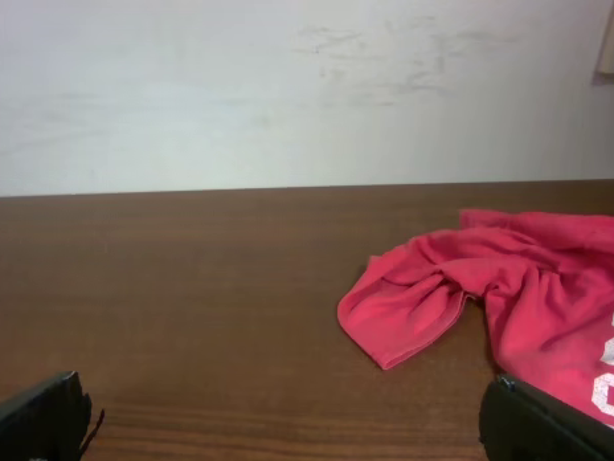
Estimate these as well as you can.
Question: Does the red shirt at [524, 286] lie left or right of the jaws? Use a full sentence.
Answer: Aligning the TCP with the red shirt at [524, 286] requires a shift to the right.

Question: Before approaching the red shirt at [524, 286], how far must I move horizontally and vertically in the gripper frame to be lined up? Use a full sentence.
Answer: In the gripper's own frame, pointing the fingers straight at the red shirt at [524, 286] calls for a shift of 197 mm to the right and 111 mm down.

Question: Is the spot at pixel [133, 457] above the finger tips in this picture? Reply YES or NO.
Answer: NO.

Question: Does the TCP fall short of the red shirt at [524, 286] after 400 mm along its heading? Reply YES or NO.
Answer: NO

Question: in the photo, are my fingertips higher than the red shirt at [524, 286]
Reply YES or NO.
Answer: NO.

